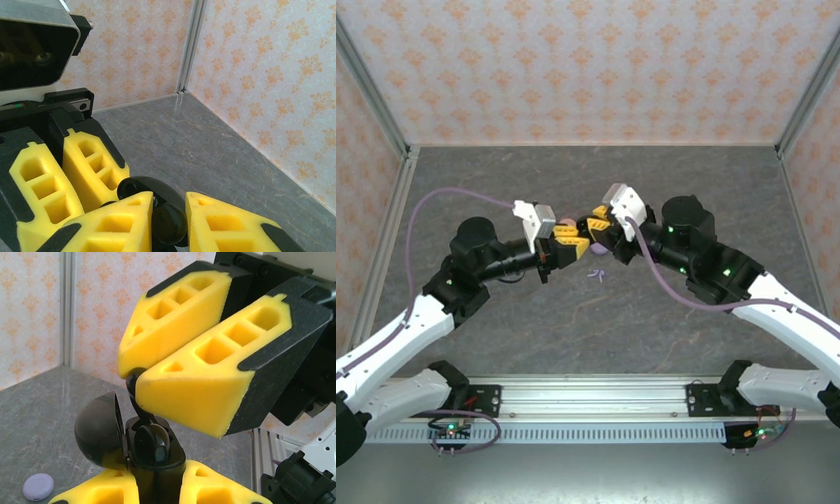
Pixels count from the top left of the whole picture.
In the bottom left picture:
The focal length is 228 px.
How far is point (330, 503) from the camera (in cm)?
36.2
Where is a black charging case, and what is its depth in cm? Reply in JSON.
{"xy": [153, 454], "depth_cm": 7.5}
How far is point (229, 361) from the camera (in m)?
0.074
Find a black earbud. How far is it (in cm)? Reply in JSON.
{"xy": [141, 413], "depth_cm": 9.9}
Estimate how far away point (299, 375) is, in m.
0.111
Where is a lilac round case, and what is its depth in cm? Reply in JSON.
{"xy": [39, 486], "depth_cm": 39.2}
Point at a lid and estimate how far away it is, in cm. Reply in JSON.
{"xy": [95, 431], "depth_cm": 7.2}
